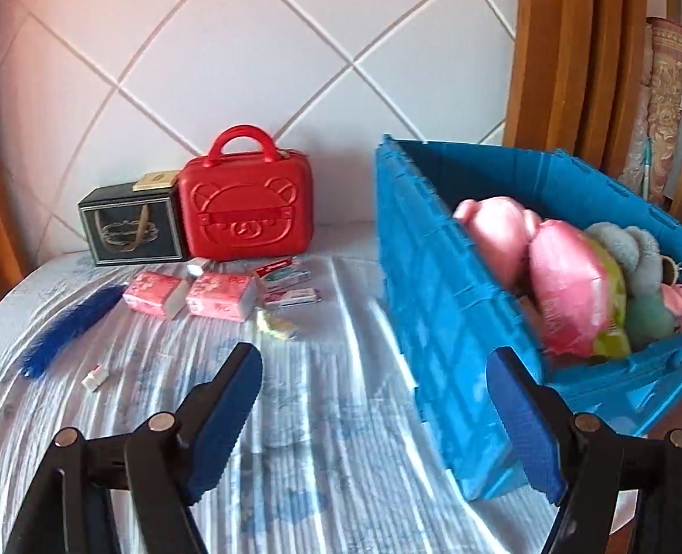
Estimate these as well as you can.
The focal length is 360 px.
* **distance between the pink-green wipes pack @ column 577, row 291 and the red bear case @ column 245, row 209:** 25.6 in
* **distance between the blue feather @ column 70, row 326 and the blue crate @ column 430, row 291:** 27.1 in
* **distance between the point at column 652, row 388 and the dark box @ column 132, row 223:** 37.3 in
